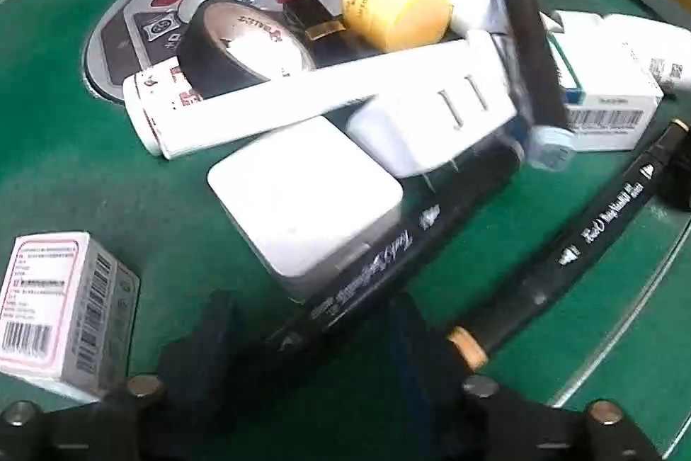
Suppose a hand passes sideways just in front of the lens, blocking the barcode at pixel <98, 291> later than the white charger block at pixel <302, 192>. From which side, right or left, did it enter?
Answer:
Right
If the white charger block at pixel <302, 192> and the barcode were both pushed leftward across the camera's view, which of the barcode or the white charger block at pixel <302, 192> would be in the lead?
Answer:
The barcode
